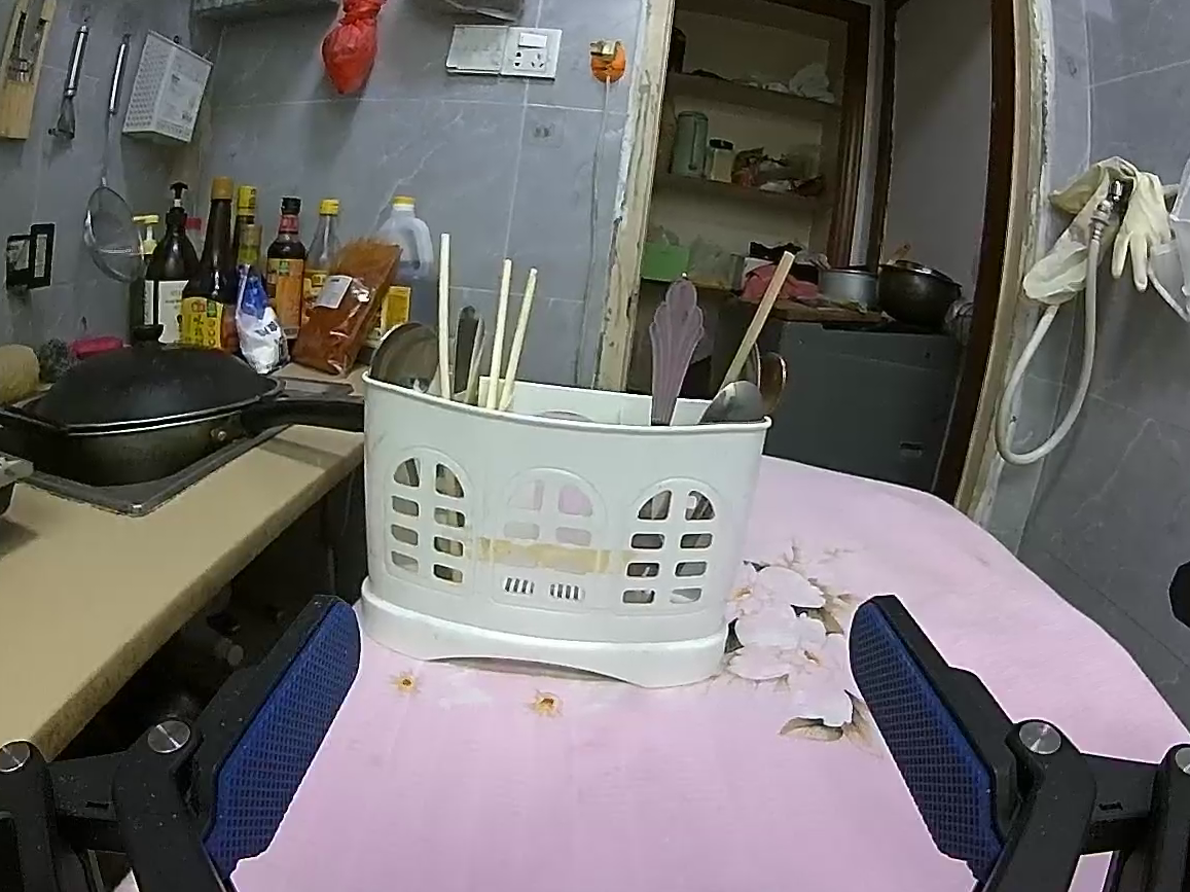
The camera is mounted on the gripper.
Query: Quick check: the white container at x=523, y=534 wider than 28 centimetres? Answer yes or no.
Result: No.
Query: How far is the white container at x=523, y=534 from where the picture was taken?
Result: Roughly 263 millimetres.
